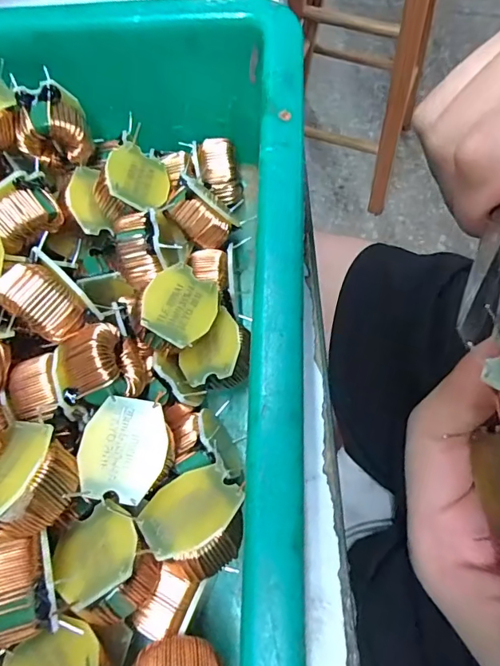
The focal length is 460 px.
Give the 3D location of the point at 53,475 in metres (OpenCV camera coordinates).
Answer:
(-0.055, 0.040, 0.130)

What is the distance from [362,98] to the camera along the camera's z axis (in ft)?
3.970

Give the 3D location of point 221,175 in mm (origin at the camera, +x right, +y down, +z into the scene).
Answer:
(-12, -69, 203)

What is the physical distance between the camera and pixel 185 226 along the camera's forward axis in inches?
7.28

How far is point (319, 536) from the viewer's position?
176 millimetres

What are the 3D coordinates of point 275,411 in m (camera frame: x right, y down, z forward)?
(0.006, 0.019, 0.115)

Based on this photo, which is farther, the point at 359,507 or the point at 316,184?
the point at 316,184

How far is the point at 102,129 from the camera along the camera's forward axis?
0.212 metres

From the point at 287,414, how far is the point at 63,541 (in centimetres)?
8.5

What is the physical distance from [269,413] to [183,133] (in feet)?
0.520

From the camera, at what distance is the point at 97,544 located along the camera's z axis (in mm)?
139

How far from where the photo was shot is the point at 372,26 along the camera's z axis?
2.494ft

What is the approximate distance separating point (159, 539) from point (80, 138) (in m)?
0.153

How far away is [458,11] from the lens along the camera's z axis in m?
1.353

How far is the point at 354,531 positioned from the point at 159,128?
371 millimetres

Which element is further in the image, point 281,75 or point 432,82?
point 432,82

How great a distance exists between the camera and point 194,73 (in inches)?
7.46

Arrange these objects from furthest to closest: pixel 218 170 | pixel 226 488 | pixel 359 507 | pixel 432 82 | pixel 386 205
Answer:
pixel 432 82 > pixel 386 205 > pixel 359 507 > pixel 218 170 > pixel 226 488

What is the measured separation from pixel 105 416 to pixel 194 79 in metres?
0.141

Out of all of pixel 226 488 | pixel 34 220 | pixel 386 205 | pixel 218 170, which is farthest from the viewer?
pixel 386 205

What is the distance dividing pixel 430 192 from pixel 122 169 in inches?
42.26

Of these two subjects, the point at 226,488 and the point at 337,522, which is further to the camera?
the point at 337,522

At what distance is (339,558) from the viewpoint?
0.565ft
